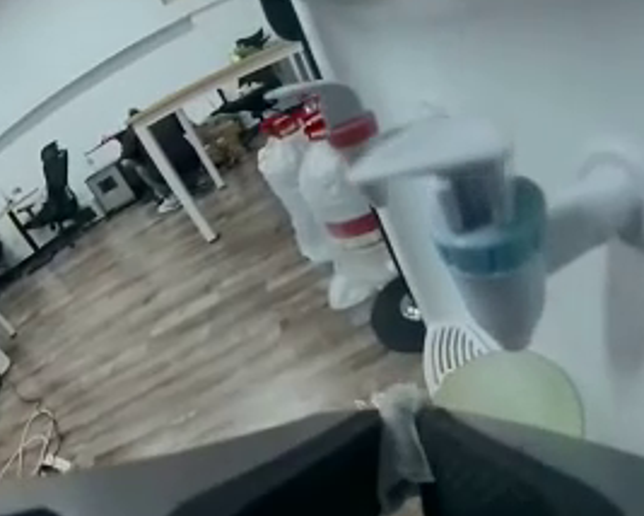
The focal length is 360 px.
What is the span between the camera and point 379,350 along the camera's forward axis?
103.1 centimetres

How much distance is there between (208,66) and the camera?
394.5cm

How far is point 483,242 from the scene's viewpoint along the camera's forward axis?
71 mm

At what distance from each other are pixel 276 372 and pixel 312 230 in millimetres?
504

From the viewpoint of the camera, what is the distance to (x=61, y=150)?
11.651 ft

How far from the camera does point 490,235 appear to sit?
0.070 m

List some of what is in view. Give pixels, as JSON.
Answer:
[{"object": "cup", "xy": [514, 391]}]

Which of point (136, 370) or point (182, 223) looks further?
point (182, 223)

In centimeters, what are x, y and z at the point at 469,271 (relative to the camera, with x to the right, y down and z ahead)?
(3.1, 0.3, 7.4)

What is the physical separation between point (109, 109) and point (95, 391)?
3588mm

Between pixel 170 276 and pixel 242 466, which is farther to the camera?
pixel 170 276

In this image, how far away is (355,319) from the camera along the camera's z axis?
1169 mm

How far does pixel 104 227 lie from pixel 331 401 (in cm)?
349.0

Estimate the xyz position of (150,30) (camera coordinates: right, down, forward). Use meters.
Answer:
(-2.023, -2.486, 3.613)

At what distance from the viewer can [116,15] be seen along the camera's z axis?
135.14 inches

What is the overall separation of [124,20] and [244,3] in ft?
4.494

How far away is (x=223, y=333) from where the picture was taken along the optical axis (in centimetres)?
140.5

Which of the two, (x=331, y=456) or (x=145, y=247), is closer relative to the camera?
(x=331, y=456)
